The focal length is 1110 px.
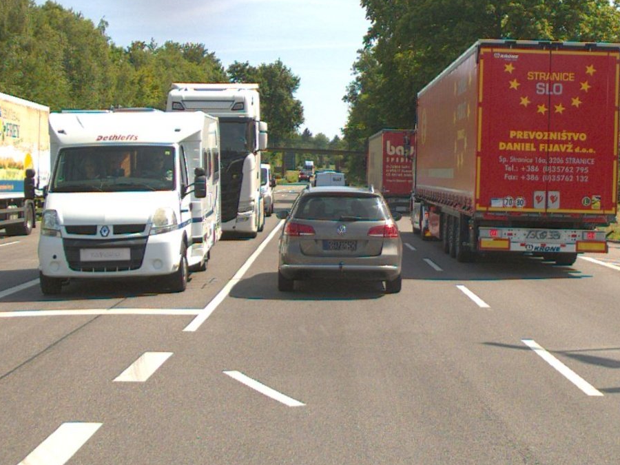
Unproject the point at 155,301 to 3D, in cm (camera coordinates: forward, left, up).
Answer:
(1507, 206, -87)

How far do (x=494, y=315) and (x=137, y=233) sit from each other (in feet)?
16.3

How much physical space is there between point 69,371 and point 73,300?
6264 mm

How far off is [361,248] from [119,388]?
6.50m

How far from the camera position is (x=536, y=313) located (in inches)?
549

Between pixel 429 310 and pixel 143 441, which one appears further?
pixel 429 310

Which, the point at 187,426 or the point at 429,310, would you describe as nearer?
the point at 187,426

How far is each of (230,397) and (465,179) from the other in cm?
1371

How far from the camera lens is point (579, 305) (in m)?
15.0

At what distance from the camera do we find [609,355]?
10.5 metres

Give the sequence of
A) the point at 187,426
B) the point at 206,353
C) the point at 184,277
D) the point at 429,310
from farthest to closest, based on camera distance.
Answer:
the point at 184,277 > the point at 429,310 > the point at 206,353 > the point at 187,426

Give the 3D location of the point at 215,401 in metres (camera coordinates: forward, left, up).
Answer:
(8.08, 0.67, -1.16)

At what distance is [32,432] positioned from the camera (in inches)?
280

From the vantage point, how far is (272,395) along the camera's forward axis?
327 inches

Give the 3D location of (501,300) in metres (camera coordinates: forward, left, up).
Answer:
(15.49, -2.69, -0.91)

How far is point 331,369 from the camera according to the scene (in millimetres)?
9649

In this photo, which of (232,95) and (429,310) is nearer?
(429,310)

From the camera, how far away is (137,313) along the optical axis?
13.6m

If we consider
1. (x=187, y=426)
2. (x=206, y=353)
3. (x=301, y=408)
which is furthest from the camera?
(x=206, y=353)

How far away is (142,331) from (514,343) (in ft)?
12.9

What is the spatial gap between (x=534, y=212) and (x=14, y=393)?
12447 mm

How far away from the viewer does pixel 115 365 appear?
31.8 feet

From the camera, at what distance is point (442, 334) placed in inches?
463
